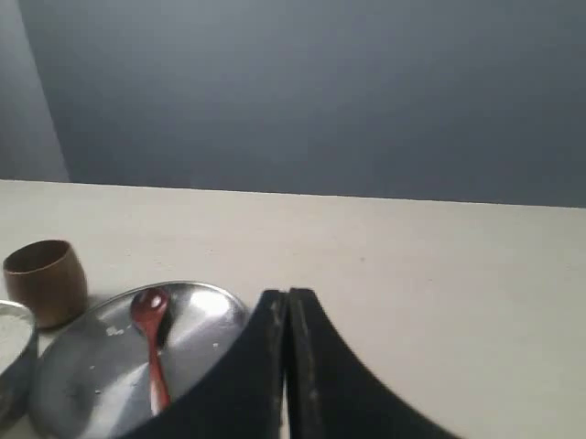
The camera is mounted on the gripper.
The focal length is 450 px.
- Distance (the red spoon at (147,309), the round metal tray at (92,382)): 9 centimeters
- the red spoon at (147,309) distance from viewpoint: 48 centimeters
